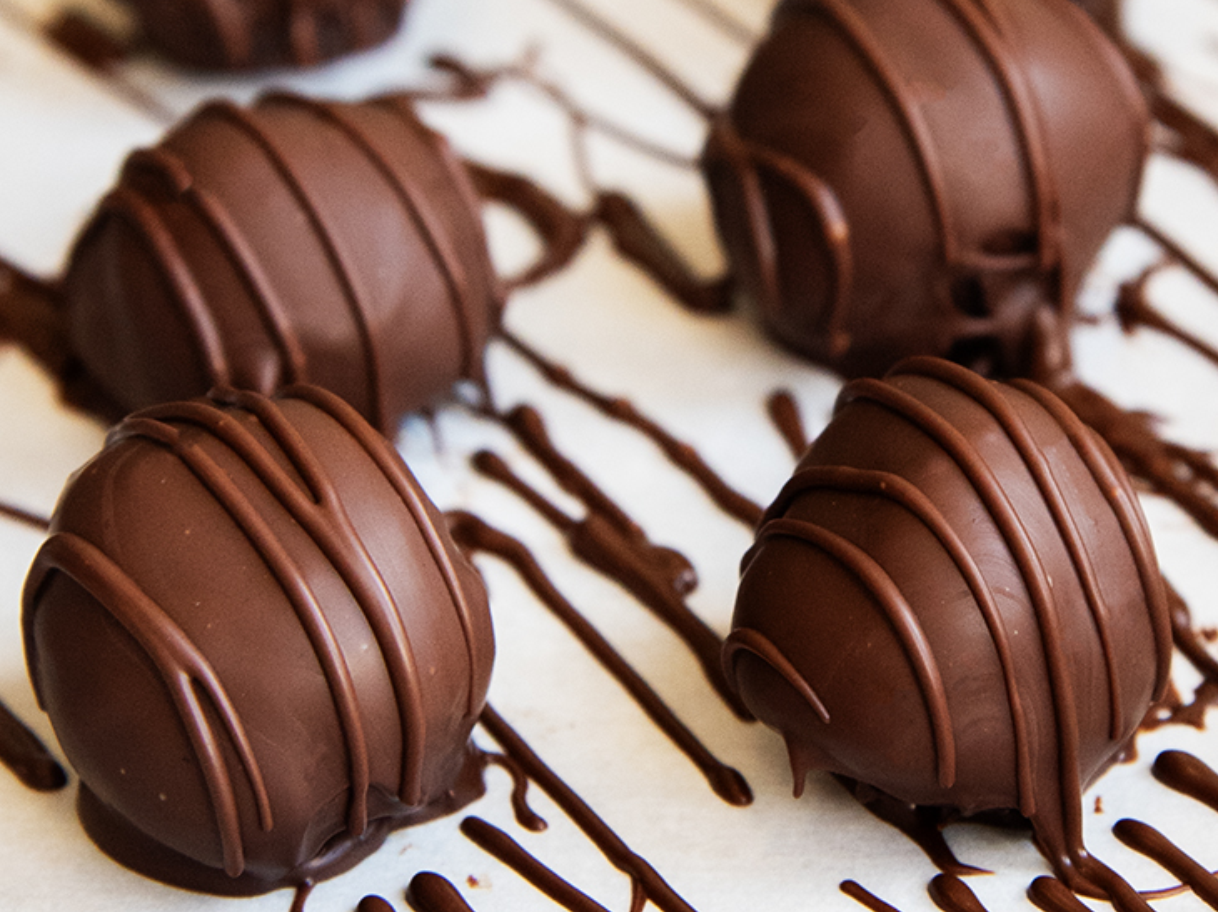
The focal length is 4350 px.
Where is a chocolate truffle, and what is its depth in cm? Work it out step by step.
Position in the image: (953, 602)
Edge pixels: (880, 380), (1058, 864)
Span in the image = √((1058 − 880)² + (864 − 380)²) = 516 px
Physical span ≈ 3.3 cm
Depth = focal length × physical span / span in the image = 4350 × 3.3 / 516 = 27.8 cm
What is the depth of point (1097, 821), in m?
0.29
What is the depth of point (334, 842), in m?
0.28
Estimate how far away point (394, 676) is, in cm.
27.4
